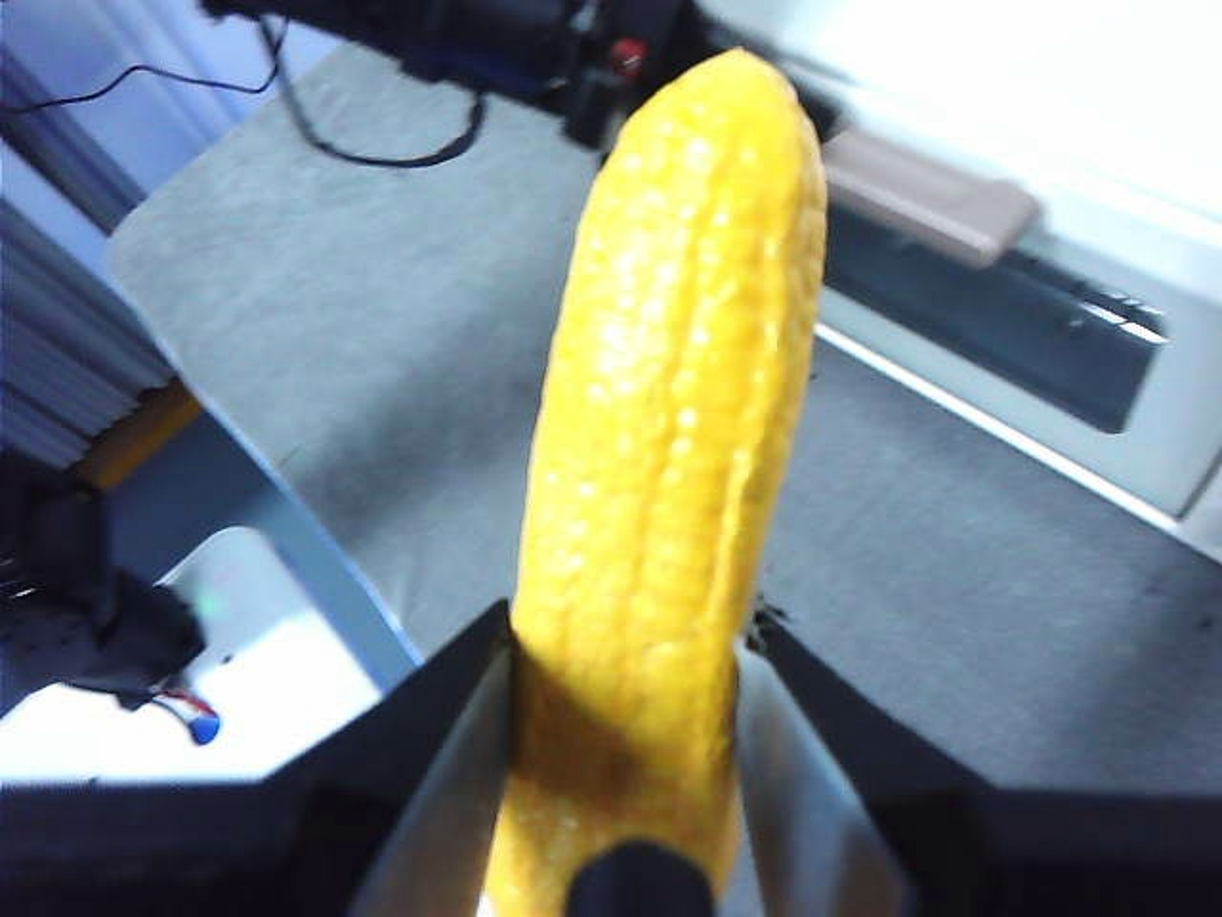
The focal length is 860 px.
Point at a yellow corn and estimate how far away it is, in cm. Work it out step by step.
Location: (680, 383)
Opposite edges: (602, 857), (725, 52)
Span in pixels = √((725 - 602)² + (857 - 52)²) = 814 px
Real span ≈ 10.0 cm
Distance from the camera = focal length × real span / span in pixels = 860 × 10.0 / 814 = 10.6 cm
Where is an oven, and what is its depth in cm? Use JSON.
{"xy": [1070, 327], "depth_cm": 32.5}
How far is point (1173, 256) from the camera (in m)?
0.263
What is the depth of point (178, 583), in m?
0.528
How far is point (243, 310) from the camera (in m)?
0.624
